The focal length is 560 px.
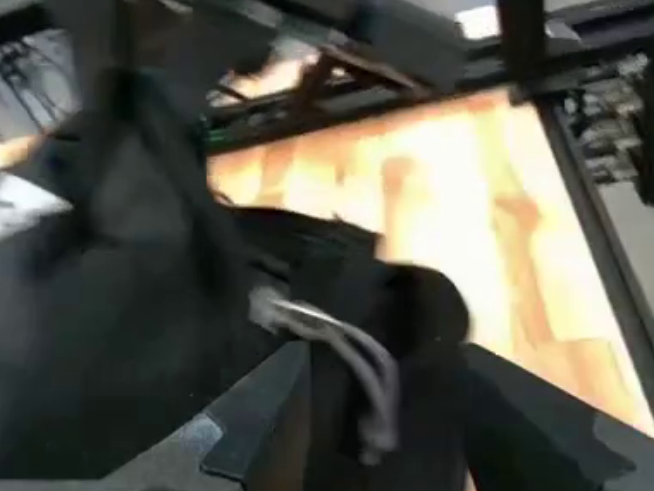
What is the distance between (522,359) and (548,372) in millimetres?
17

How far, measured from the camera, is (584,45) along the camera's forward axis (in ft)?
1.693

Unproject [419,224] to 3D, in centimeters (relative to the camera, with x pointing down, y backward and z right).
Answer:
(-1.6, -44.1, 7.3)

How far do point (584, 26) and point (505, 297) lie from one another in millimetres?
326

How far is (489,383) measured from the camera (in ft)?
0.277

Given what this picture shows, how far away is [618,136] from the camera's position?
0.574 metres

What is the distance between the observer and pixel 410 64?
0.170m

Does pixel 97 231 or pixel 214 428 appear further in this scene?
pixel 97 231

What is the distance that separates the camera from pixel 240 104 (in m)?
0.626

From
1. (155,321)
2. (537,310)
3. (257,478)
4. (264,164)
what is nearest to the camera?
(257,478)

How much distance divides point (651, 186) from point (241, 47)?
1.860ft

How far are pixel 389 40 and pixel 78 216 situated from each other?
10.7 cm

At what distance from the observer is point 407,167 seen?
50.1 cm

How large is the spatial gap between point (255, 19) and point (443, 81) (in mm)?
59

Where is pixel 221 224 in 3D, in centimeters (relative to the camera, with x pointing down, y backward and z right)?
(-0.6, -17.3, -3.3)

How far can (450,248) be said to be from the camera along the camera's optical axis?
41.2 centimetres

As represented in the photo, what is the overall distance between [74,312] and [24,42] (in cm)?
94.7

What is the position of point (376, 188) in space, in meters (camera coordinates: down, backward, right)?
(-0.049, -0.490, 0.043)

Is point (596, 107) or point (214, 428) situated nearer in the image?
point (214, 428)

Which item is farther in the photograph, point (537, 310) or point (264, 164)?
point (264, 164)

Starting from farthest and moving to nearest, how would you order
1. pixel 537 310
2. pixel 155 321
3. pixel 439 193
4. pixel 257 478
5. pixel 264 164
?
pixel 264 164 > pixel 439 193 > pixel 537 310 > pixel 155 321 > pixel 257 478

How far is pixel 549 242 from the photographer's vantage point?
390 millimetres

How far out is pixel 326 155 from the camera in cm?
55.4
